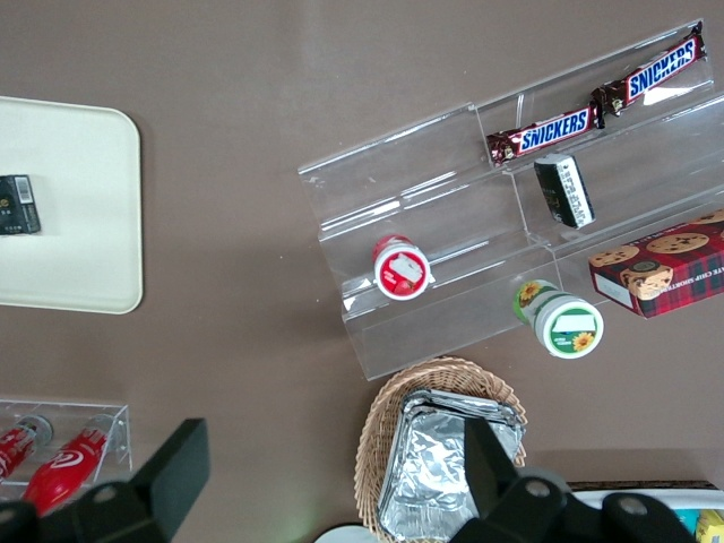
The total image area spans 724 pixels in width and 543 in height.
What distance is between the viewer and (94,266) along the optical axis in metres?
0.589

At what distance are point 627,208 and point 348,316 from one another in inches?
14.92

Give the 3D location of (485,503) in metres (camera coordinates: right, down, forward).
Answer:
(0.030, 0.061, 0.117)

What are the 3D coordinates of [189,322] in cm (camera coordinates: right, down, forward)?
(-24.3, 7.4, 61.0)

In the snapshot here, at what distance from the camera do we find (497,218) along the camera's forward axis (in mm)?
584

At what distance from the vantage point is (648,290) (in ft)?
1.218

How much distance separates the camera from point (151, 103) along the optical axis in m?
0.542

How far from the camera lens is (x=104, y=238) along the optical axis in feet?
1.906

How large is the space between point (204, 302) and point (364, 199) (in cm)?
25.6

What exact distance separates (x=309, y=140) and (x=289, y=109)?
4.4 cm

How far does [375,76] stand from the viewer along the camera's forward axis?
0.538 metres

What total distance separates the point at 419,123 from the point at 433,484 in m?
0.450

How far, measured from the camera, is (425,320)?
0.496 meters

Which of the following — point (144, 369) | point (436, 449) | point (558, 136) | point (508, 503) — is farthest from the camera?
point (144, 369)

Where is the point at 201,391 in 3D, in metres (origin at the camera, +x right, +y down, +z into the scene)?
(-0.235, 0.175, 0.635)

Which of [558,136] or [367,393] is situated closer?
[558,136]

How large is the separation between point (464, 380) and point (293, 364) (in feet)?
0.783

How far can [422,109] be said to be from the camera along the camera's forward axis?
1.794 feet

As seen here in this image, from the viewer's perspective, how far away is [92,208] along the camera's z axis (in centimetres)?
57.4

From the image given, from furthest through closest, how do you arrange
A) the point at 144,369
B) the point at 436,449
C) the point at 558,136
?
the point at 144,369, the point at 436,449, the point at 558,136

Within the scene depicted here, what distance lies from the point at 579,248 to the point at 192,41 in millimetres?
500

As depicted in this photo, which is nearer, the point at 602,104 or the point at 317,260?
the point at 602,104
